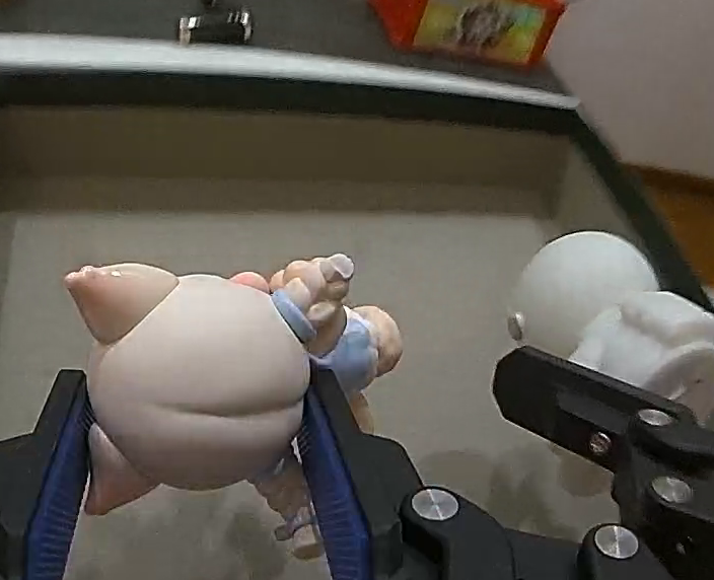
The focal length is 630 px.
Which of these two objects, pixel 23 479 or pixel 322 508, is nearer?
pixel 23 479

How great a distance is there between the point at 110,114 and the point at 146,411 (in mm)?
166

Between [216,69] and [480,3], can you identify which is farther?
[480,3]

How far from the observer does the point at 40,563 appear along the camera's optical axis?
7.0cm

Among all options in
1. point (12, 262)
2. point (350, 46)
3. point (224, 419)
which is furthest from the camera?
point (350, 46)

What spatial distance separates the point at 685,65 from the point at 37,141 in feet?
5.858

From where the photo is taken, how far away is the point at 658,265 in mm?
256

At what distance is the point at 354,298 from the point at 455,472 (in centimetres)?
7.9

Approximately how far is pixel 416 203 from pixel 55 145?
163 mm

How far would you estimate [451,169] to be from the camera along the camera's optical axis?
29.5 cm

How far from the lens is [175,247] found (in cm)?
23.5

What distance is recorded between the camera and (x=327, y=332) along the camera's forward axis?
0.124 meters

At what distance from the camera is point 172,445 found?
3.73 inches

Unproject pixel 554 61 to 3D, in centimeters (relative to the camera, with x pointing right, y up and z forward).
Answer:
(51.6, 53.8, 143.0)

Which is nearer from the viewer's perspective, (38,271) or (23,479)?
(23,479)

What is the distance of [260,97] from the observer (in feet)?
0.789

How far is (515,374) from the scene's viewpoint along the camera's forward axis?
148 mm

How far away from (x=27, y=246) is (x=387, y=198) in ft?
0.521

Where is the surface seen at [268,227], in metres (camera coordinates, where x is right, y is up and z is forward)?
(-0.037, 0.026, 0.257)

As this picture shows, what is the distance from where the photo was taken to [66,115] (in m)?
0.214

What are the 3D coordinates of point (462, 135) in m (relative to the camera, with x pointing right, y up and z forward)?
(0.052, 0.070, 0.286)

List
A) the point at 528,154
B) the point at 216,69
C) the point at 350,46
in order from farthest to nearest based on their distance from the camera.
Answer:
the point at 350,46 → the point at 528,154 → the point at 216,69

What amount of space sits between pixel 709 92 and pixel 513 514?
1868 mm
